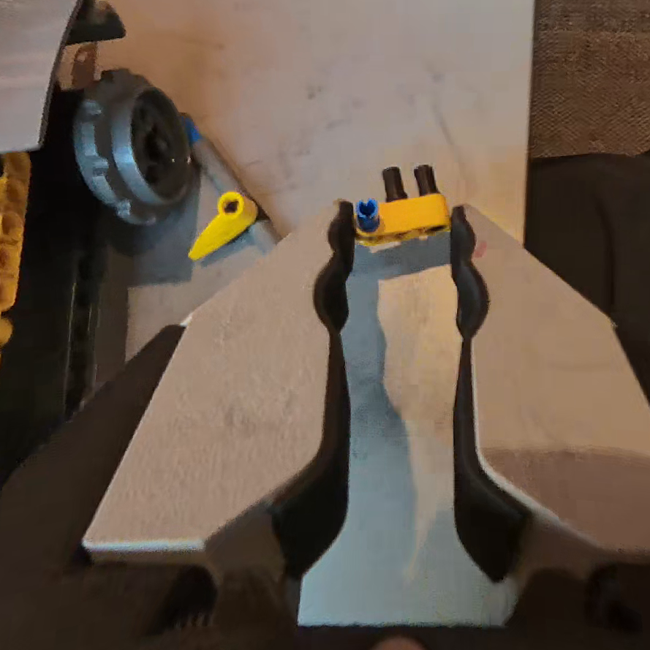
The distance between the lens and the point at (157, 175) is 16.2 centimetres.
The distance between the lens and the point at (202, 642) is 5.7 centimetres.
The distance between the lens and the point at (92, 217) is 16.3 centimetres.
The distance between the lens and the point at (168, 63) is 18.6 centimetres.
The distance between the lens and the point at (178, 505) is 7.3 centimetres.
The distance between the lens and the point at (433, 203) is 13.5 centimetres.
